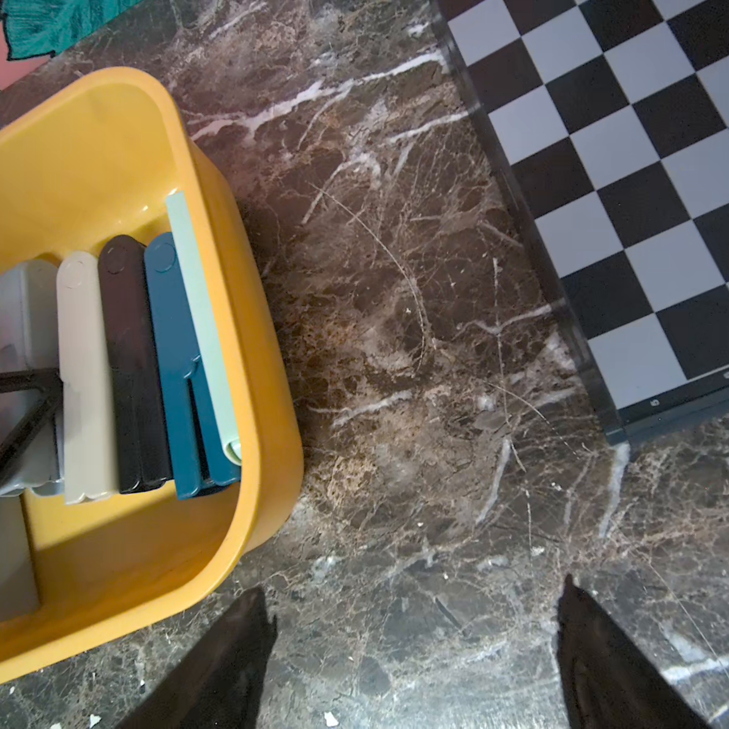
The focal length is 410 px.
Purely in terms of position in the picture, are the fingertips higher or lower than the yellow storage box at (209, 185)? The fingertips are lower in the picture.
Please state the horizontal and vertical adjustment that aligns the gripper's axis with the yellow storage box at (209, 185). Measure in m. Go 0.097 meters to the left and 0.075 meters up.
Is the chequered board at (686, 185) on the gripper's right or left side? Pretty sure it's right.
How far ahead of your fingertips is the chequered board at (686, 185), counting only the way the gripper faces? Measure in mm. I'd say 122 millimeters.
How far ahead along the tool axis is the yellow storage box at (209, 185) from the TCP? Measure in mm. About 148 millimeters.
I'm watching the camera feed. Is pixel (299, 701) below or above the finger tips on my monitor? Pixel (299, 701) appears below the finger tips in the picture.
